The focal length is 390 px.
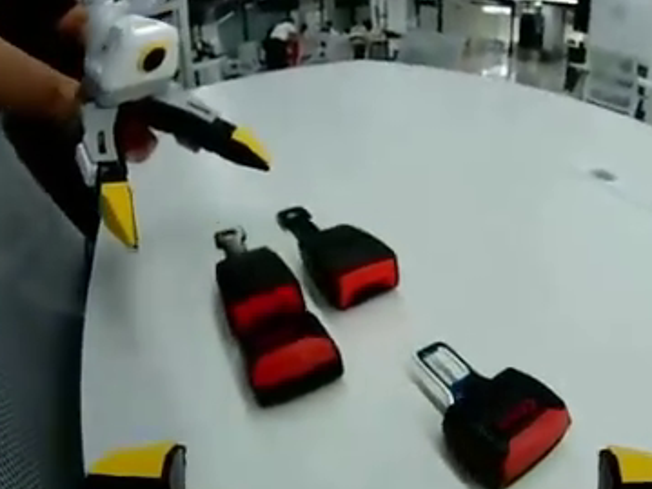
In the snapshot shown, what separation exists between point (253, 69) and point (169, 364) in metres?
5.57

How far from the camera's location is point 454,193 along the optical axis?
1.305ft

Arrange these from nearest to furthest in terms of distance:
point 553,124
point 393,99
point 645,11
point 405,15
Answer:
point 553,124
point 393,99
point 645,11
point 405,15

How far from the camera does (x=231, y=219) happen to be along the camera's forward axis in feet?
1.29

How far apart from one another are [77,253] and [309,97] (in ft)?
2.39

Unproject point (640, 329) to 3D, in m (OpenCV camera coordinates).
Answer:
(0.221, 0.059, 0.202)

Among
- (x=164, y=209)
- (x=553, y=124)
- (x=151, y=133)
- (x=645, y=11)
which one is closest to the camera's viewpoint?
(x=151, y=133)

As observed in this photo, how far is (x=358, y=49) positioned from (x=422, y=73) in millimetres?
4174

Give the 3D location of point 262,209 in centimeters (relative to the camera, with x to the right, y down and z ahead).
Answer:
(-6.8, -3.7, 40.5)

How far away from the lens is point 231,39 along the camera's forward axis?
18.230ft

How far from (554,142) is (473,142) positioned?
160 mm

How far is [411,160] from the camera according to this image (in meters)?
0.49

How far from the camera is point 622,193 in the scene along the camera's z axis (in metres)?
0.38

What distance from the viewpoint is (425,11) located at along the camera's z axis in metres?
4.96

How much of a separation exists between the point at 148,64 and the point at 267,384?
258mm

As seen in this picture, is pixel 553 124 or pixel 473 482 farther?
pixel 553 124

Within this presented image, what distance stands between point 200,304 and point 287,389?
119 mm

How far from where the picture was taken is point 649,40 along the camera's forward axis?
2.69m

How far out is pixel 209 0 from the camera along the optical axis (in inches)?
207.14

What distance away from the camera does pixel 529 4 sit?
4287 mm

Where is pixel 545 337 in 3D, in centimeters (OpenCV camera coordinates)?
(14.1, 5.9, 21.5)

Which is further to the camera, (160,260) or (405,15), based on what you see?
(405,15)

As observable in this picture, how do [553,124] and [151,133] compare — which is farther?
[553,124]
